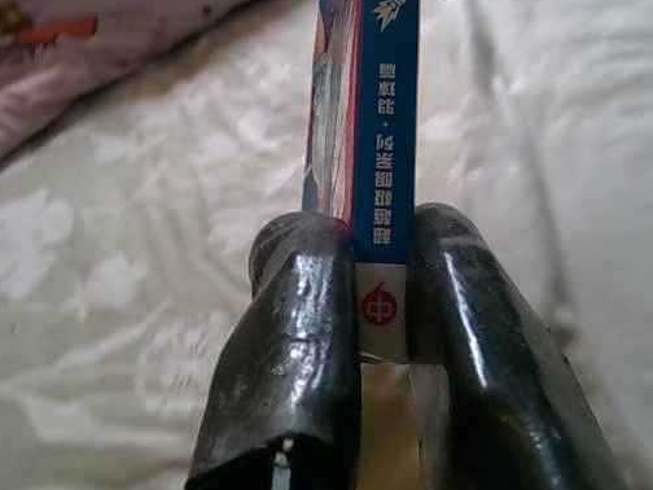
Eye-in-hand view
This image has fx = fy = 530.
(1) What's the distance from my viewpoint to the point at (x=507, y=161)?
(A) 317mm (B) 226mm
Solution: A
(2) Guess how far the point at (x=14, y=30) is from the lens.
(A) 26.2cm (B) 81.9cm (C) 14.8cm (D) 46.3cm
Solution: D
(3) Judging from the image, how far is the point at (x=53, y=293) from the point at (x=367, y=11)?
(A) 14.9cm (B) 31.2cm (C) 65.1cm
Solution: B
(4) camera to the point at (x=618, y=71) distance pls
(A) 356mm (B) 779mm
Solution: A
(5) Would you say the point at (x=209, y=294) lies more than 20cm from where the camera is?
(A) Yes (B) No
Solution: A
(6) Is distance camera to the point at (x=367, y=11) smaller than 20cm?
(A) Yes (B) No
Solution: A
